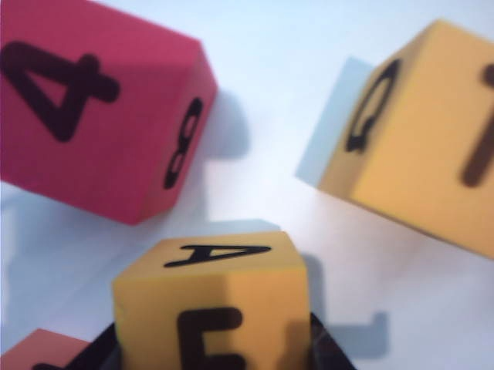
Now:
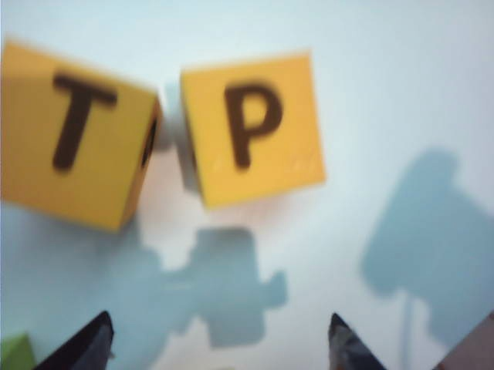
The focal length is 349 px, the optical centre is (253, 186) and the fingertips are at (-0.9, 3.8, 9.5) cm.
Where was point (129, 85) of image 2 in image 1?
out of view
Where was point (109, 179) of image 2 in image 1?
out of view
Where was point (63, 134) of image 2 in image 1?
[480, 140]
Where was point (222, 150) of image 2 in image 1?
out of view
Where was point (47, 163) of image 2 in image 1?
[452, 176]
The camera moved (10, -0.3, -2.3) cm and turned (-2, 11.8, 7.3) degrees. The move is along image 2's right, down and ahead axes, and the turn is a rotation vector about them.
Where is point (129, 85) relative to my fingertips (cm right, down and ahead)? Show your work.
Same point in image 1: out of view, so can't triangulate
Depth by eye ~ 12.3 cm
Right of the camera = (x - centre x) * depth / focal length = (129 - 253) * 12.3 / 349 = -4.4 cm
Down from the camera = (y - centre y) * depth / focal length = (85 - 186) * 12.3 / 349 = -3.6 cm
From the fingertips = (right, down, depth) - fingertips = (-4.4, -3.6, 12.3) - (-0.9, 3.8, 9.5) = (-3.5, -7.4, 2.8) cm
Between the fingers? no
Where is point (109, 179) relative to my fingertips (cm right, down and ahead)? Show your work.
Same point in image 1: out of view, so can't triangulate
Depth by eye ~ 12.4 cm
Right of the camera = (x - centre x) * depth / focal length = (109 - 253) * 12.4 / 349 = -5.1 cm
Down from the camera = (y - centre y) * depth / focal length = (179 - 186) * 12.4 / 349 = -0.2 cm
From the fingertips = (right, down, depth) - fingertips = (-5.1, -0.2, 12.4) - (-0.9, 3.8, 9.5) = (-4.2, -4.0, 2.9) cm
Between the fingers? no
